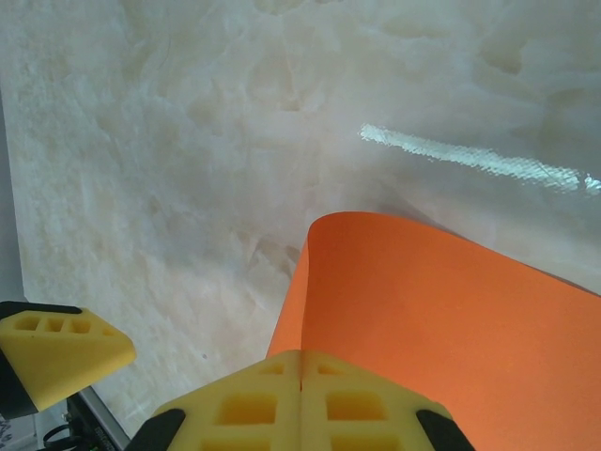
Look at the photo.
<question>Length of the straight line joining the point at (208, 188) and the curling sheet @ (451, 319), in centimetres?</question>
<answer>Straight line: 14.7 centimeters.</answer>
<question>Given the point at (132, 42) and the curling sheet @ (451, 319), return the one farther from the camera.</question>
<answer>The point at (132, 42) is the farther one.</answer>
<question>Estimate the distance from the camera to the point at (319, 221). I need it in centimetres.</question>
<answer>16.5 centimeters.</answer>
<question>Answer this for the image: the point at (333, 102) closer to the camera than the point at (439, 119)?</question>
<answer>No</answer>
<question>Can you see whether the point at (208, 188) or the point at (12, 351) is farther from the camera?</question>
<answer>The point at (208, 188) lies farther out.</answer>
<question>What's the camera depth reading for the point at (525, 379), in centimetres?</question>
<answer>Approximately 12.1 centimeters.</answer>
